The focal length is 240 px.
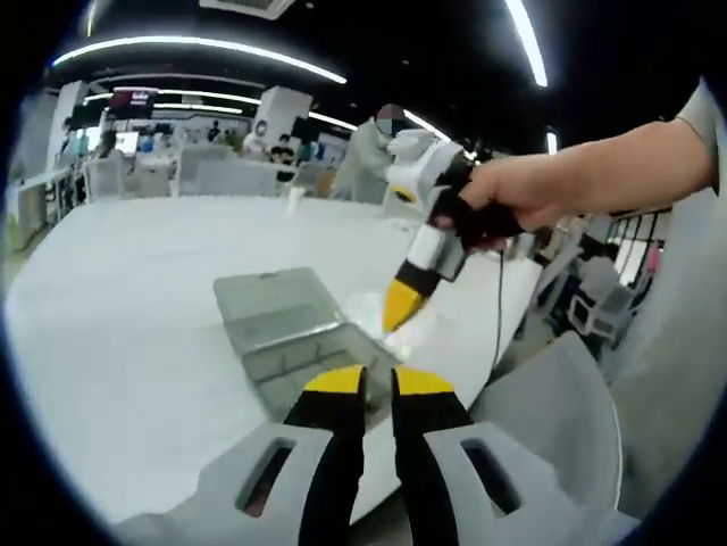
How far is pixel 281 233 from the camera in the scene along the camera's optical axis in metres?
0.695

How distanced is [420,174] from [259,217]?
74.0cm

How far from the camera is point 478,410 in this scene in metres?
0.280

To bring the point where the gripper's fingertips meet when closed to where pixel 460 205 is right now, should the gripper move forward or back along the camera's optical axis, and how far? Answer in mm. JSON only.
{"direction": "forward", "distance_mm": 64}

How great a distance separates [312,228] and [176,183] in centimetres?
134.1

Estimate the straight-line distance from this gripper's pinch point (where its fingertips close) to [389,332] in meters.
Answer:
0.093

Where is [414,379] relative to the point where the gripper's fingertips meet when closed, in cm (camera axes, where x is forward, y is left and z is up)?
(-3.2, -1.9, 0.3)

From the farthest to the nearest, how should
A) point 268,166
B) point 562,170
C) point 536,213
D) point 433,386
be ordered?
point 268,166, point 536,213, point 562,170, point 433,386

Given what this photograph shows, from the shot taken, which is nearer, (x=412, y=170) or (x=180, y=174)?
(x=412, y=170)

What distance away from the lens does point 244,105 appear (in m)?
3.521

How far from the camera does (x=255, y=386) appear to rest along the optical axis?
0.229 metres

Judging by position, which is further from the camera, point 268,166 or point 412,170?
point 268,166

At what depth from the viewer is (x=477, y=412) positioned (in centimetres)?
27.5

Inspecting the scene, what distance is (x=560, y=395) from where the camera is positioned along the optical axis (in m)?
0.180

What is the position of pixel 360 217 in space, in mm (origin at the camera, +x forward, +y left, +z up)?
(1165, 63, 228)

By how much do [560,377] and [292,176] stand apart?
10.294 ft

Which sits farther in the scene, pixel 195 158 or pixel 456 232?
pixel 195 158

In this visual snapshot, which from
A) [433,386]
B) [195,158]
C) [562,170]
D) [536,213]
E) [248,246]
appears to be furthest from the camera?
[195,158]

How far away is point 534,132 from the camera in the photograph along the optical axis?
9.938 ft

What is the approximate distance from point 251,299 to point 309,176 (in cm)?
283.9

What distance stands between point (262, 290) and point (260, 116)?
15.909ft

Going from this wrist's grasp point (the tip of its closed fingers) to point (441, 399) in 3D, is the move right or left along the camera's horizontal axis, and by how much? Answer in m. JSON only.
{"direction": "right", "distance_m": 0.027}

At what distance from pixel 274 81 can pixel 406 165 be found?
5.176 metres

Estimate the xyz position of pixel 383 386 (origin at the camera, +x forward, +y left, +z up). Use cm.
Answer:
(28.9, -1.3, -15.9)

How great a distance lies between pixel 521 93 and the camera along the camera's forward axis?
7.479 feet

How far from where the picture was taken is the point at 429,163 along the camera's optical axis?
19.9 cm

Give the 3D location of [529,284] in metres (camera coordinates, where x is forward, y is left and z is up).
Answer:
(0.924, -0.705, -0.092)
